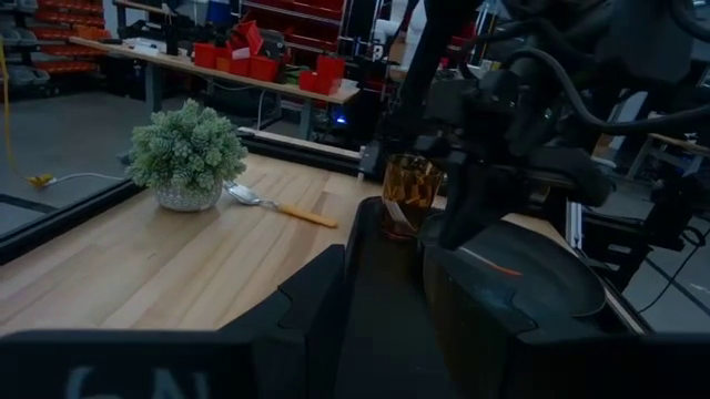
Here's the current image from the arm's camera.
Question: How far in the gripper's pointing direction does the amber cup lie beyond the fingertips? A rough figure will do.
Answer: 0.40 meters

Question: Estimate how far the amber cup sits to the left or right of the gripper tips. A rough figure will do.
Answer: Right: 0.07 meters

